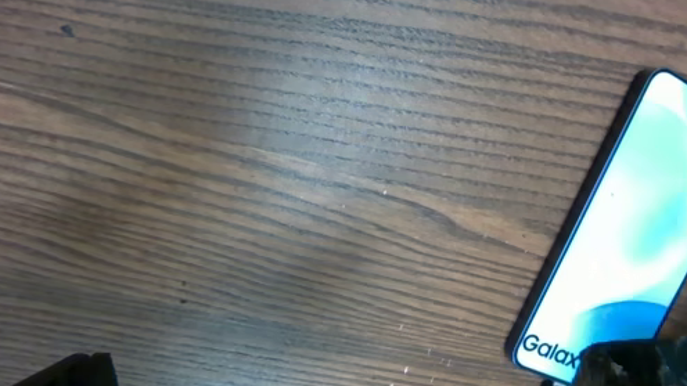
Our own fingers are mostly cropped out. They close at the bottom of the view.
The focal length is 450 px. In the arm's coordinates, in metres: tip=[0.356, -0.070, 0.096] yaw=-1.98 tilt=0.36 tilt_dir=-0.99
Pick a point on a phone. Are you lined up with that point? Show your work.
Phone: pixel (677, 148)
Where the gripper would land: (273, 261)
Offset right in the picture ≈ 0.195 m
Offset up in the picture ≈ 0.051 m
Picture right, in the arm's axes = (cos(yaw), sin(yaw)) = (cos(-1.98), sin(-1.98)) = (-0.398, -0.917)
Picture up, in the arm's axes = (-sin(yaw), cos(yaw)) = (0.917, -0.398)
Move = offset right · picture right + offset up · picture up = 0.195 · (-0.398, -0.917) + 0.051 · (0.917, -0.398) = (-0.031, -0.199) m
Target = tip + move = (0.356, -0.070) + (-0.031, -0.199) = (0.325, -0.269) m
Distance to move = √((-0.031)² + (-0.199)²) = 0.201 m
Lined up (within 0.02 m)? 0.201 ≥ 0.02, so no
